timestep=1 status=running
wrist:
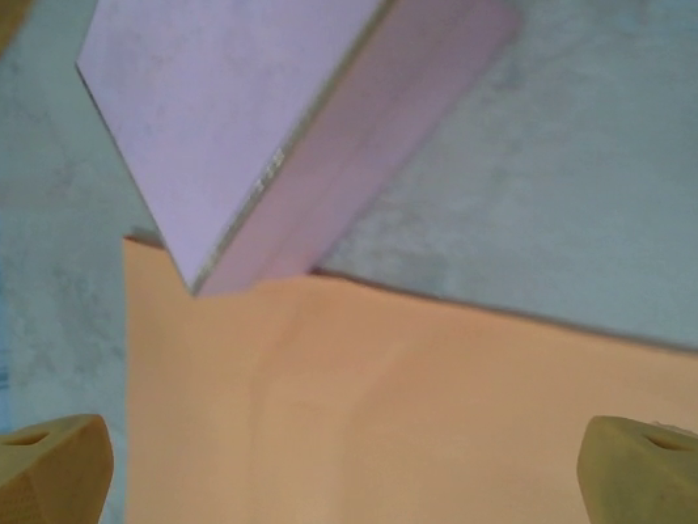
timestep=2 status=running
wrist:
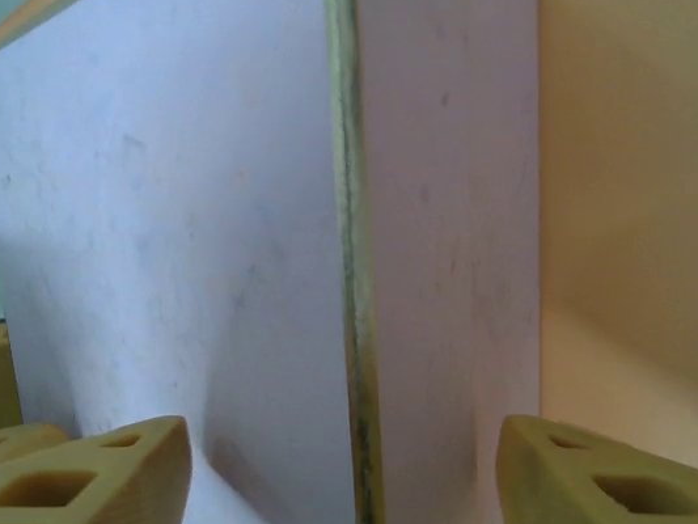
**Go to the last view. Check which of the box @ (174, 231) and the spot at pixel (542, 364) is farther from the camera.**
The spot at pixel (542, 364).

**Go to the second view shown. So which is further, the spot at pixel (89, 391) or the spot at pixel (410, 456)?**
The spot at pixel (89, 391).

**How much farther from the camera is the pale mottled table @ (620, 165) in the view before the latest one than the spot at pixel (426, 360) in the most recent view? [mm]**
89 millimetres.

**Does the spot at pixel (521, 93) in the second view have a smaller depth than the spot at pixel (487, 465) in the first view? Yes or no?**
Yes.

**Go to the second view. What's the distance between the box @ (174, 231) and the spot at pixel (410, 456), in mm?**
53 millimetres.

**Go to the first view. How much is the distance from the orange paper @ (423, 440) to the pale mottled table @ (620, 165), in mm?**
133 millimetres.

